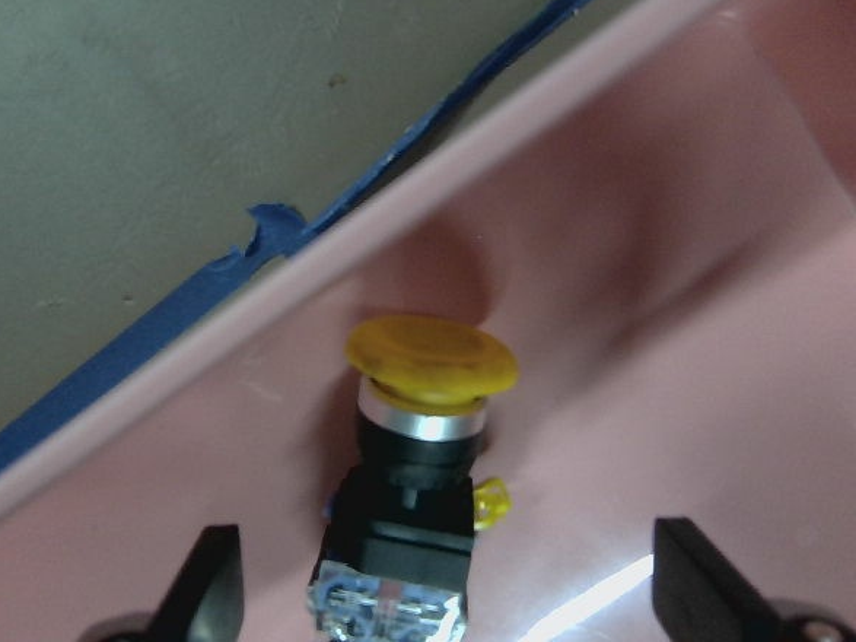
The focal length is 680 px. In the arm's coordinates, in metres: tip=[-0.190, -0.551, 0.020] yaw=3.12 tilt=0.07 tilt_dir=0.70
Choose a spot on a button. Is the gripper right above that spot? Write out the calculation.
Button: at (416, 453)
Where the gripper would land: (442, 538)
Gap right in the image ≈ -0.006 m
Gap up in the image ≈ 0.026 m
Image right, in the arm's axes = (cos(yaw), sin(yaw)) = (cos(3.12), sin(3.12)) = (-1.000, 0.022)
Image up, in the arm's axes = (-sin(yaw), cos(yaw)) = (-0.022, -1.000)
Move = gap right × image right + gap up × image up = -0.006 × (-1.000, 0.022) + 0.026 × (-0.022, -1.000) = (0.005, -0.026) m
New position = tip + move = (-0.190, -0.551) + (0.005, -0.026) = (-0.185, -0.577) m
Distance to move = √(0.005² + (-0.026)²) = 0.026 m
Lined up (within 0.02 m)? 0.026 ≥ 0.02, so no
